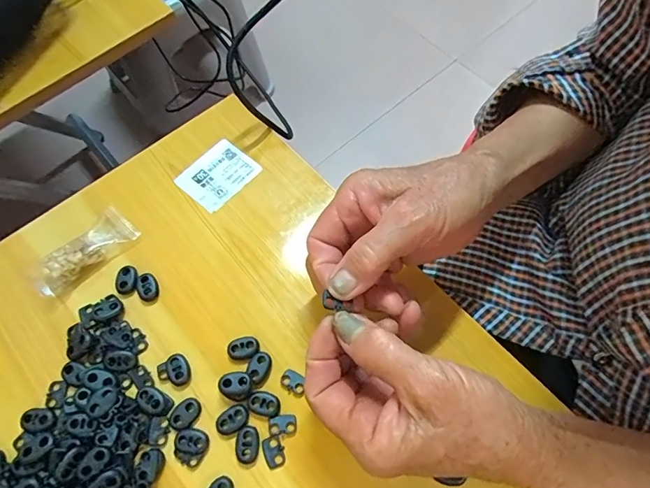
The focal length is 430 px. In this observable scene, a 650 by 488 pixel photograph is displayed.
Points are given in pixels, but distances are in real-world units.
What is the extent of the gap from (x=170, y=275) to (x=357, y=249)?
0.541 feet

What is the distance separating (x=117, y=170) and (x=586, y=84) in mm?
377

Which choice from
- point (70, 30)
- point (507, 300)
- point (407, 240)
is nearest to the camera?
point (407, 240)

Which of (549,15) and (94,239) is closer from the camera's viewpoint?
(94,239)

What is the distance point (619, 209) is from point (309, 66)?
124.2 centimetres

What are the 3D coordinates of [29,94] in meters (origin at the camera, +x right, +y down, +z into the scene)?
(-0.280, -0.142, 0.412)

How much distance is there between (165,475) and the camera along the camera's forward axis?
0.276 metres

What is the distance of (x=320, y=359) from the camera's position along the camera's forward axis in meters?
0.240

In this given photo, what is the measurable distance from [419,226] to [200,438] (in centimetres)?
19.4

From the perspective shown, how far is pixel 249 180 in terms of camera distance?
0.368m

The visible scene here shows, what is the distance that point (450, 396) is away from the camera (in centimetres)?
20.8

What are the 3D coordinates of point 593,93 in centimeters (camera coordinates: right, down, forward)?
(19.7, -11.0, 31.8)

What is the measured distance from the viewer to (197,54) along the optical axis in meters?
1.081

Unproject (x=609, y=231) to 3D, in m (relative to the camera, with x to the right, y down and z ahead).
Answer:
(0.184, -0.008, 0.282)

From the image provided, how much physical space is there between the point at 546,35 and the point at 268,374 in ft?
6.845

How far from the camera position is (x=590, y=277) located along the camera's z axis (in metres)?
0.296

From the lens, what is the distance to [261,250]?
1.124 ft

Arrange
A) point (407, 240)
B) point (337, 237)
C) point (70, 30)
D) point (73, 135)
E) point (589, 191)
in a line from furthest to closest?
point (73, 135) → point (70, 30) → point (589, 191) → point (337, 237) → point (407, 240)

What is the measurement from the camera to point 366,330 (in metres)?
0.230

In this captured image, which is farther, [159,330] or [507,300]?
[507,300]

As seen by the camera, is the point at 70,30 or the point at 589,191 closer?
the point at 589,191

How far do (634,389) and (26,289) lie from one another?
1.444ft

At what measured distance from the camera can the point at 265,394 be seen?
0.961 ft
